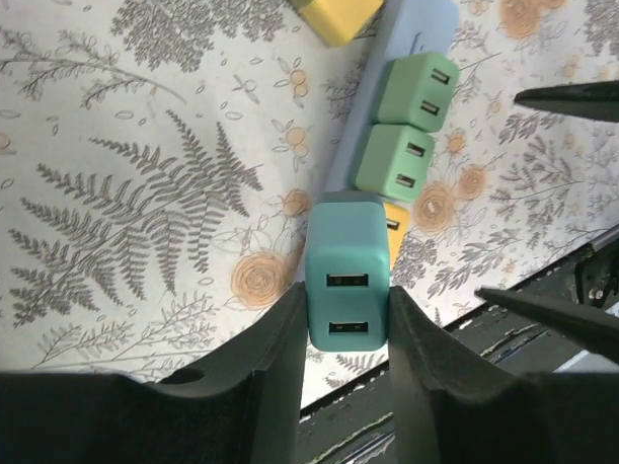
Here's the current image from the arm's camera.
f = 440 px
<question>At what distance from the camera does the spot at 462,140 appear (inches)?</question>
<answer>13.2 inches</answer>
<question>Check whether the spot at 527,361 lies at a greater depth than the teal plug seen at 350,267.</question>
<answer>Yes</answer>
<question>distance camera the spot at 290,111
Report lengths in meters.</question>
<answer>0.283 meters</answer>
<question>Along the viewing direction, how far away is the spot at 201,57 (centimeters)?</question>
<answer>25.8 centimeters</answer>
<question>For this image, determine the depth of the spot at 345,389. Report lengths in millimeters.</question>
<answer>350 millimeters</answer>
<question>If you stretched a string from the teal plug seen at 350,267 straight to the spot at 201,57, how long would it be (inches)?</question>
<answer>7.4 inches</answer>
